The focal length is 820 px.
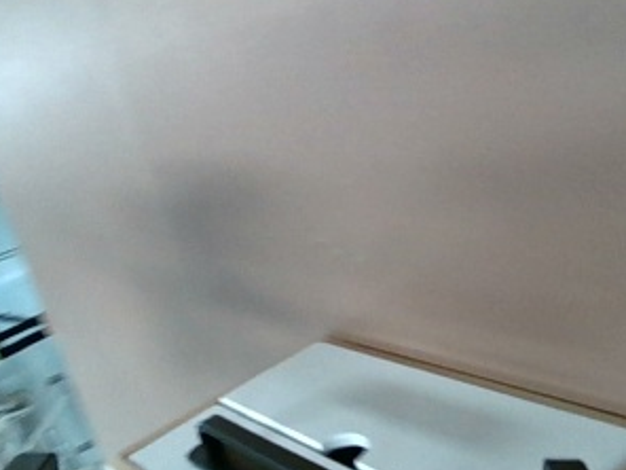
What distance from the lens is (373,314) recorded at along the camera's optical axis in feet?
2.085

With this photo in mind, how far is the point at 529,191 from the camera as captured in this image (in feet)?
1.474

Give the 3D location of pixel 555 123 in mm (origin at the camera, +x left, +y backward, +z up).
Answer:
(-126, -414, 58)

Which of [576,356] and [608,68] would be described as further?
[576,356]

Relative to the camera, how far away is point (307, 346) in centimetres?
75.1

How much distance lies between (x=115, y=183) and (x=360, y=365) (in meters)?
0.483

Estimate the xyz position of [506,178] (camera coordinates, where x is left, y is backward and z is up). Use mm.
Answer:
(-110, -459, 32)

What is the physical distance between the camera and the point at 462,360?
0.566 m

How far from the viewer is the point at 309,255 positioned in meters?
0.680

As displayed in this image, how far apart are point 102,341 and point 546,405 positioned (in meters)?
0.967

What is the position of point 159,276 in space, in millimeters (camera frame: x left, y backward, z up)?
(181, -994, -48)

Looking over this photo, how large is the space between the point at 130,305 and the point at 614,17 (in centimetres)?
88.7

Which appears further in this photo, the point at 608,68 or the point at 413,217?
the point at 413,217

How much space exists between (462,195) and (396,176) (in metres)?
0.060

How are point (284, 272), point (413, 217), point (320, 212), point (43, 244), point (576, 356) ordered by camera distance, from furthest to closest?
point (43, 244) > point (284, 272) > point (320, 212) > point (413, 217) > point (576, 356)

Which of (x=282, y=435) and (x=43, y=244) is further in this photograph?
(x=43, y=244)

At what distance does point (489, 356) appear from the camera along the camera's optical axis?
1.773 feet

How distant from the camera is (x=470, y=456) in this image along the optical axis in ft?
1.551

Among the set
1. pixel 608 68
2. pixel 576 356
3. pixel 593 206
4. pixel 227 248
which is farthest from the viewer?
pixel 227 248

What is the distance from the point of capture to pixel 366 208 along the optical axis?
586 mm

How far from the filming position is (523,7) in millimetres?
400

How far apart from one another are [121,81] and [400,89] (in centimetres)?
44.2

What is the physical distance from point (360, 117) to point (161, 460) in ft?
0.895
